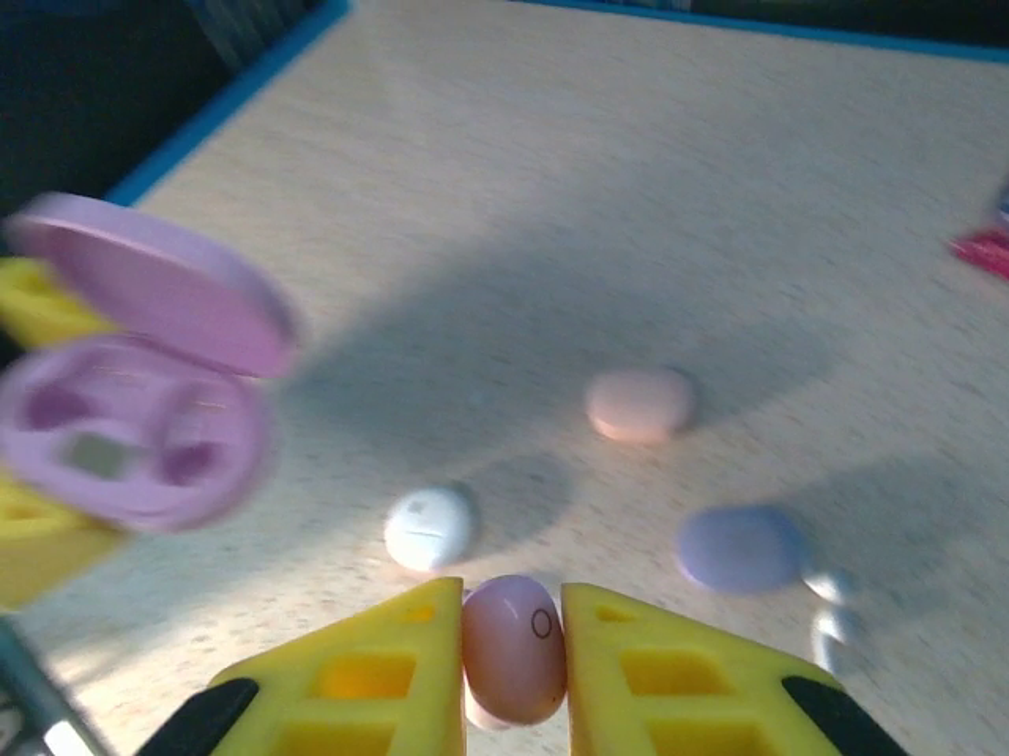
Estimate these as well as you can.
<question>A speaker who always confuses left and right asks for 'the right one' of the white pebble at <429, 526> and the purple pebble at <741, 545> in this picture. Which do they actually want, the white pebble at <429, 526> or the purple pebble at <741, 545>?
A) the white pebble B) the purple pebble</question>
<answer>A</answer>
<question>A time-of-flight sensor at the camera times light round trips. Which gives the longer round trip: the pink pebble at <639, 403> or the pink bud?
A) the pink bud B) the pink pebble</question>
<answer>B</answer>
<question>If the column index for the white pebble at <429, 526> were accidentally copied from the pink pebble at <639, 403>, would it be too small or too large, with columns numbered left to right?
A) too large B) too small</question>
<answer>A</answer>
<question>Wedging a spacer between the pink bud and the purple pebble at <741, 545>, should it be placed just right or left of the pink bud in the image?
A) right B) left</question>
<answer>A</answer>
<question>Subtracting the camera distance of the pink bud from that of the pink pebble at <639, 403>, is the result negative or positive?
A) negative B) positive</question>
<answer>B</answer>
